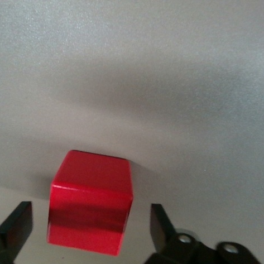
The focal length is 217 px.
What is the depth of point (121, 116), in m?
0.158
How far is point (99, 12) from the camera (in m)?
0.136
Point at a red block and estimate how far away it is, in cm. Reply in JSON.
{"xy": [90, 202], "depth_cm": 12.7}
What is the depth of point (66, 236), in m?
0.136
